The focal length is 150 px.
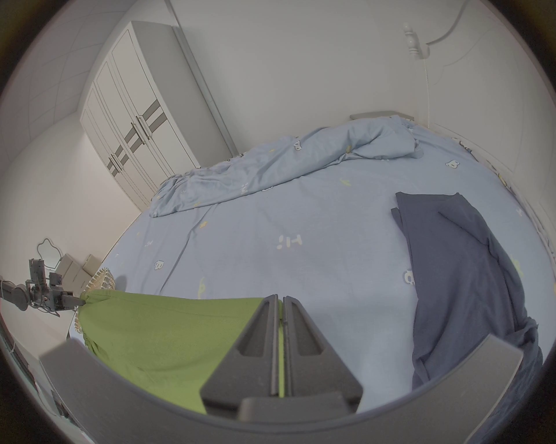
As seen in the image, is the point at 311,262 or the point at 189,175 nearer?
the point at 311,262

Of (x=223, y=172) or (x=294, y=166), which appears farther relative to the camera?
(x=223, y=172)

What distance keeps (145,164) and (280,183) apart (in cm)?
152.8

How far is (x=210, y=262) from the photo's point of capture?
0.312 m

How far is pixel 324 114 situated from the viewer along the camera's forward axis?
107.9cm

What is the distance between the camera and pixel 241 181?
510 millimetres

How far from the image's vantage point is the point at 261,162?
1.702 ft

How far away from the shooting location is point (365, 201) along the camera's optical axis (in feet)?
0.970

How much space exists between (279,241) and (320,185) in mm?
203

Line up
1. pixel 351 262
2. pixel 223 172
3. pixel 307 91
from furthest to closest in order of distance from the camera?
1. pixel 307 91
2. pixel 223 172
3. pixel 351 262

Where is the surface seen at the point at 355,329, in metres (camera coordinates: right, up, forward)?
(0.095, -0.131, 0.147)

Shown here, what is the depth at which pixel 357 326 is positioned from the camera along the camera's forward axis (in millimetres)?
149

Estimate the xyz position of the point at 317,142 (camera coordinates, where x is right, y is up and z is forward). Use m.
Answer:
(0.134, 0.269, 0.466)

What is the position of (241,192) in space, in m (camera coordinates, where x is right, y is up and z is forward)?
(-0.123, 0.100, 0.494)

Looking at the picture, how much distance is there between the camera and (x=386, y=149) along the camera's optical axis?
0.380m

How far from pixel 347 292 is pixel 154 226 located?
82.8 cm

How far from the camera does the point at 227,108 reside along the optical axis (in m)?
1.163

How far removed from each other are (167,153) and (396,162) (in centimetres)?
149.8

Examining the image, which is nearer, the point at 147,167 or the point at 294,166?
the point at 294,166

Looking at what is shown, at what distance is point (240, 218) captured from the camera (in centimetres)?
40.3

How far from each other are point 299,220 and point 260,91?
133.3 centimetres

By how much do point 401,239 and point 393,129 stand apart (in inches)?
16.77

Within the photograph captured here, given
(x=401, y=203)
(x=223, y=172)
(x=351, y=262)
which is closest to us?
(x=351, y=262)
